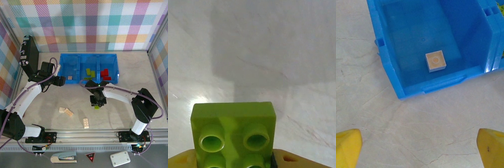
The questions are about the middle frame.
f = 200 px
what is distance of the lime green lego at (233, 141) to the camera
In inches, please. 3.1 inches from the camera.
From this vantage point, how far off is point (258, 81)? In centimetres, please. Close to 12.6 centimetres.
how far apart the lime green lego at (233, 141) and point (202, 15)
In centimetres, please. I'd say 7.2 centimetres.
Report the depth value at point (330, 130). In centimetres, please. The depth is 14.1 centimetres.
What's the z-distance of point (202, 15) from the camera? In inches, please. That's 4.3 inches.
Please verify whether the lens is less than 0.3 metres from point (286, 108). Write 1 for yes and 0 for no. 1
